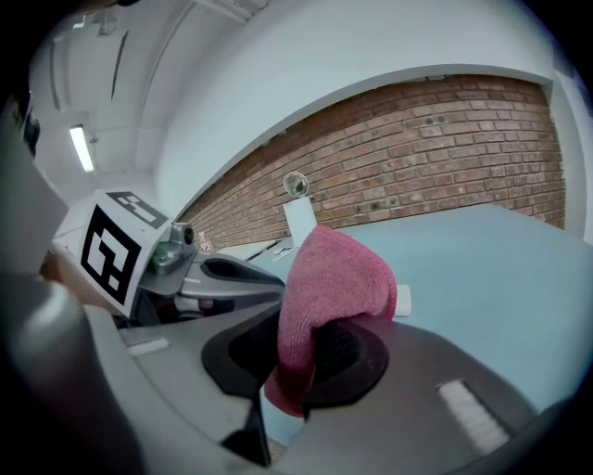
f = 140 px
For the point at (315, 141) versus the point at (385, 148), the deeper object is the point at (315, 141).
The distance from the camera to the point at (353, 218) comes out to 73.1 cm.
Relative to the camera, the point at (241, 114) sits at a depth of 72.1 cm.
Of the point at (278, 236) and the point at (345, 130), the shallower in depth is the point at (345, 130).
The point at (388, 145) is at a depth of 53.7 cm.
